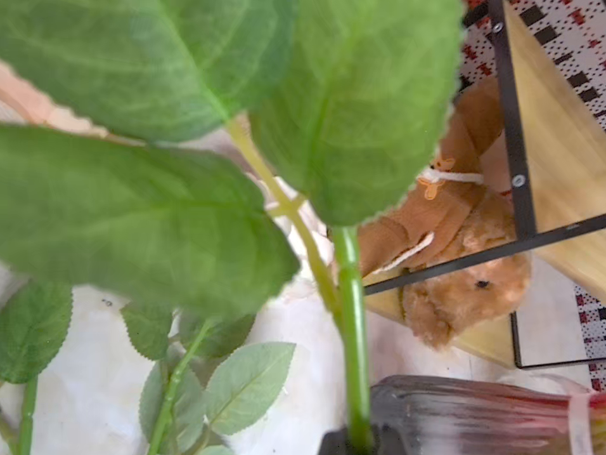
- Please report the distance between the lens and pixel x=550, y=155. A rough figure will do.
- ~0.27 metres
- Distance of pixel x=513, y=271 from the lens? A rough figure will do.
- ~0.33 metres
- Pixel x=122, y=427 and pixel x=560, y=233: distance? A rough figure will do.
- ~0.25 metres
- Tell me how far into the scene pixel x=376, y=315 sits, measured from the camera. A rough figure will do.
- ~0.38 metres
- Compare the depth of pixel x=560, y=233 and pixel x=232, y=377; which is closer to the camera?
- pixel x=560, y=233
